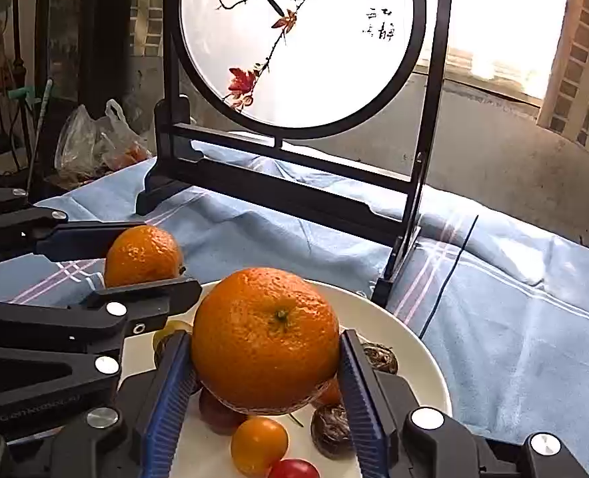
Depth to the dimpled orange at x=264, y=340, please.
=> Around 10.4cm
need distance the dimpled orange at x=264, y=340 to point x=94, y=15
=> Around 161.0cm
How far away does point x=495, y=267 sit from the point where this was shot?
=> Around 48.1cm
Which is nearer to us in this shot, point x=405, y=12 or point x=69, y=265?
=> Point x=405, y=12
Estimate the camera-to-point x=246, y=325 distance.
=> Around 10.6cm
